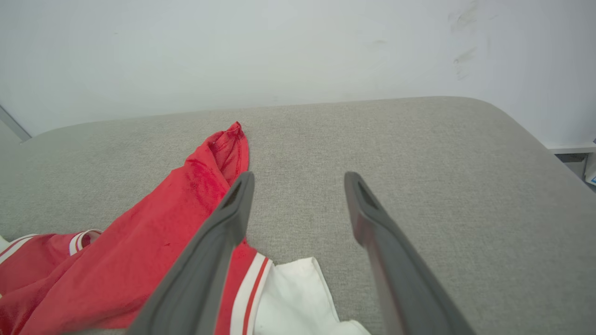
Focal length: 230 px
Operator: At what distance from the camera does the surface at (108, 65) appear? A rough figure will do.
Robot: around 0.61 meters
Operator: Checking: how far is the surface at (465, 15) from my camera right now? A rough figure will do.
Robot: around 0.48 meters
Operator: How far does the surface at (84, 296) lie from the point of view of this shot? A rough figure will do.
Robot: around 0.18 meters
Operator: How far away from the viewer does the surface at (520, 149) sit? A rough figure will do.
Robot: around 0.31 meters
